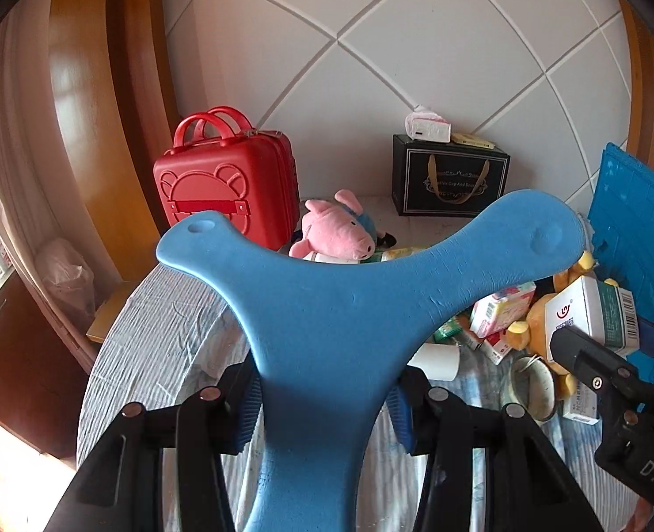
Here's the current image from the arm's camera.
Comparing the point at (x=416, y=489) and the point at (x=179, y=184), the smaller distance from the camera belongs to the point at (x=416, y=489).
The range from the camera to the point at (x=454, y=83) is 51cm.
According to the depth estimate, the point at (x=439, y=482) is 4cm from the camera.
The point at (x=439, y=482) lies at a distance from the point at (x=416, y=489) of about 25cm.
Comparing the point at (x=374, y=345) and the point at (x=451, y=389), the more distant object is the point at (x=451, y=389).
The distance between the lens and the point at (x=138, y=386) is 31cm.
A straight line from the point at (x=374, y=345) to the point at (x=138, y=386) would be 40cm long.
